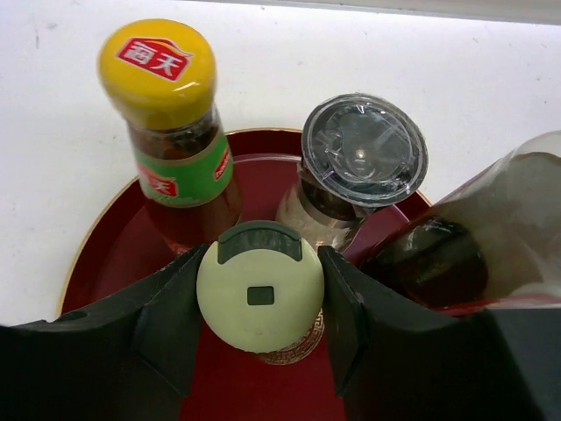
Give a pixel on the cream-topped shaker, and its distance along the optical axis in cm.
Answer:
[261,285], 11.1 cm

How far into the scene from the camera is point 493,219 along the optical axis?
0.139 meters

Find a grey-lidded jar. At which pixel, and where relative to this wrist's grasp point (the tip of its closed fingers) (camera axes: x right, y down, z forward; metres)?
(365, 150), offset (0.048, -0.047, 0.012)

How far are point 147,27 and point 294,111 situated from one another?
24.3 centimetres

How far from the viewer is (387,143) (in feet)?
0.539

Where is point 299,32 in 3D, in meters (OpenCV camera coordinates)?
(0.027, -0.197, 0.367)

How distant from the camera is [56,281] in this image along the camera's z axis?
253mm

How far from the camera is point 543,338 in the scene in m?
0.031

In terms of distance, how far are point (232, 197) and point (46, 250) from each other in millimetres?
182

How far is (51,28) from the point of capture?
1.088 ft

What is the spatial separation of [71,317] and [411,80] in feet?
1.258

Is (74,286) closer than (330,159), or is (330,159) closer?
(330,159)

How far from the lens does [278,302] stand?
0.111 m

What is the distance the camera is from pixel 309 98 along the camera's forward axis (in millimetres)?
338

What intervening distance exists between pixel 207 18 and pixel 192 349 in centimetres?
35.2

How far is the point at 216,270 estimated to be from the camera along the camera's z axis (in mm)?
113

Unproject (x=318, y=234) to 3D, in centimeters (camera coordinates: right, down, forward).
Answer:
(2.9, 1.3, 22.3)

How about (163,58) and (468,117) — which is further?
(468,117)

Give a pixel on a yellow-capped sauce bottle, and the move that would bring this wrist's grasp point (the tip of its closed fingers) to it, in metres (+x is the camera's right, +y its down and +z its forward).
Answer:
[166, 124], offset (-0.027, -0.044, -0.048)
